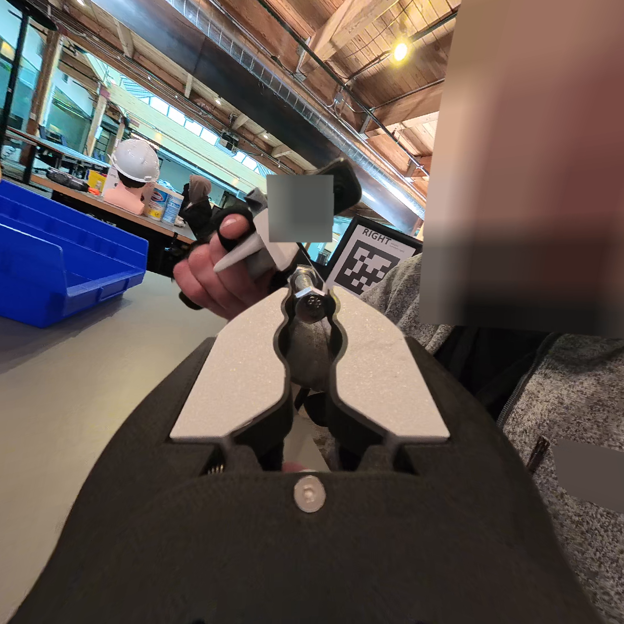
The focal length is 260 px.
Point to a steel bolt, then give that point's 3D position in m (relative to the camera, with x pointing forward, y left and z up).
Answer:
(310,305), at (0.127, 0.001, 0.003)

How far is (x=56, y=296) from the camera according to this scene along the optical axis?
281 mm

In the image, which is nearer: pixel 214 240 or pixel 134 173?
pixel 214 240

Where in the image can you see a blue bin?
(67, 263)

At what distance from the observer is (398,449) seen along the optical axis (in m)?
0.061

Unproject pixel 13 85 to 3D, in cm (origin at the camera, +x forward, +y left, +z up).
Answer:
(254.3, 289.7, 219.9)

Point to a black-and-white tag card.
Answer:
(368, 263)

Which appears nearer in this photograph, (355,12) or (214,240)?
(214,240)

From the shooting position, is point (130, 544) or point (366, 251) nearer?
point (130, 544)

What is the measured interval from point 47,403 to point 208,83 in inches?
180.00

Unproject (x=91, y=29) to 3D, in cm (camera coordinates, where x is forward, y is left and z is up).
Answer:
(490.5, 412.5, 528.8)

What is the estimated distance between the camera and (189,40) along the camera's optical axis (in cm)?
312.4

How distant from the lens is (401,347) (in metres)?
0.089

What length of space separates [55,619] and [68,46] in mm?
8425

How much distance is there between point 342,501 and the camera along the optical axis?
4.8 cm

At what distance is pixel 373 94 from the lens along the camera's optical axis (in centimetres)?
371.0

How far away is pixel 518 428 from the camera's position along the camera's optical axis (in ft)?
0.721

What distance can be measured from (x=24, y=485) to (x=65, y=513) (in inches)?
1.30

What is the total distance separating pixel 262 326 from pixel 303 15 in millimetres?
4528

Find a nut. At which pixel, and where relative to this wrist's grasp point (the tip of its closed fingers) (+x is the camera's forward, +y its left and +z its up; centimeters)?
(301, 270), offset (0.5, 0.6, 1.3)

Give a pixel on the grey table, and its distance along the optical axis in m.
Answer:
[84,371], 0.266 m

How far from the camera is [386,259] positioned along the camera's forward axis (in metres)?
0.786
